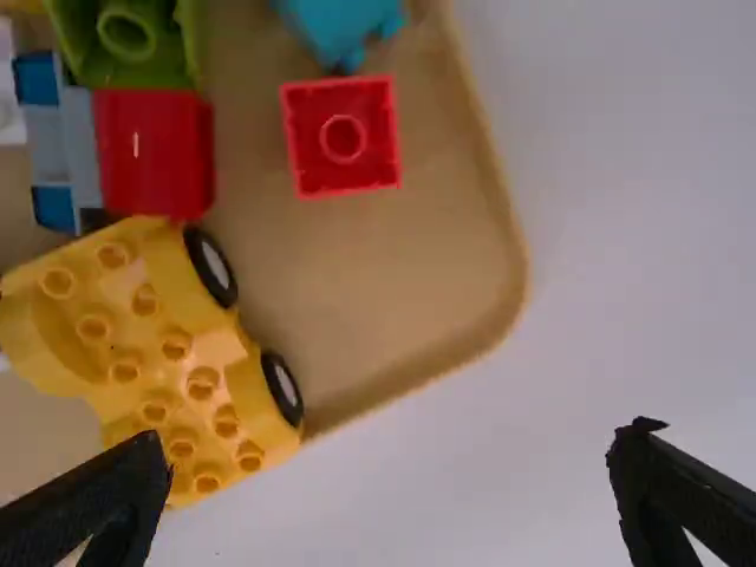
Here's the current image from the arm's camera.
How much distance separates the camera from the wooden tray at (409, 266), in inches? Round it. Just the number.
7

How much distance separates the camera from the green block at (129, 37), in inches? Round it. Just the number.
5

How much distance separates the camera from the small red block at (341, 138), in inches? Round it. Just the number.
5

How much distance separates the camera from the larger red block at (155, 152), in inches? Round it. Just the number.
5

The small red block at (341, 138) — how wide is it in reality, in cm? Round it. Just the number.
3

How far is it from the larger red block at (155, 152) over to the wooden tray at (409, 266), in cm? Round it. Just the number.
9

